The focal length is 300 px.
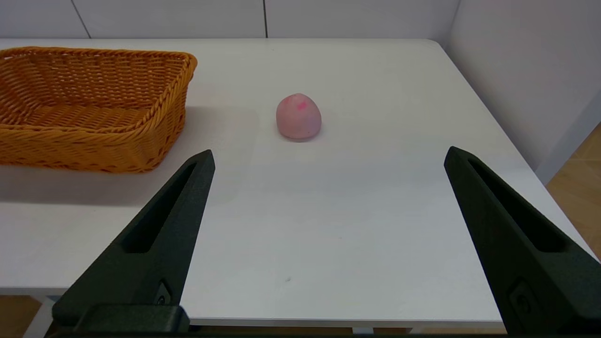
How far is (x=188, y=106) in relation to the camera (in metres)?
0.460

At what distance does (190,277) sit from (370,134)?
0.281 metres

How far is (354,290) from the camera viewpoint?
0.848ft

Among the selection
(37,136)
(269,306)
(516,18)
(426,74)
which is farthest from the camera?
(426,74)

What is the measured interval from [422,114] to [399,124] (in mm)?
45

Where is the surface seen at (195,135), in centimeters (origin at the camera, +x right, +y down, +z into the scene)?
(-14.4, -4.7, 41.0)

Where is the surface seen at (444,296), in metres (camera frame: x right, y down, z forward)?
(0.121, 0.106, 0.255)

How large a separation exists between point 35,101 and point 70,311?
540 millimetres

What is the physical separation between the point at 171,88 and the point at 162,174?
101 mm

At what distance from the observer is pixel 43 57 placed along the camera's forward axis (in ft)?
1.386

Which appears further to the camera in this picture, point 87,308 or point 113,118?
point 113,118

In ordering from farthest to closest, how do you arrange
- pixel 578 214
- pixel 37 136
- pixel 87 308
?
1. pixel 578 214
2. pixel 37 136
3. pixel 87 308

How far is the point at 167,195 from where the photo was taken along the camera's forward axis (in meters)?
0.095

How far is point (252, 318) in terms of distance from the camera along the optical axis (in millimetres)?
242

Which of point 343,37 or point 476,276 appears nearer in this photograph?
point 476,276

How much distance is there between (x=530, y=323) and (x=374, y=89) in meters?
0.459

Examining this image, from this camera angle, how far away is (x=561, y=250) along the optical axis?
0.257ft

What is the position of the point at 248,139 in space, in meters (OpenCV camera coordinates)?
(-0.070, -0.041, 0.403)

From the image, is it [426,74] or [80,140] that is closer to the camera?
[80,140]

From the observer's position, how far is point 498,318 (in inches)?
9.48

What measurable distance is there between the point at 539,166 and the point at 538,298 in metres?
0.382

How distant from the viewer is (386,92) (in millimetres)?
490

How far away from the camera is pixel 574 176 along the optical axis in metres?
1.231
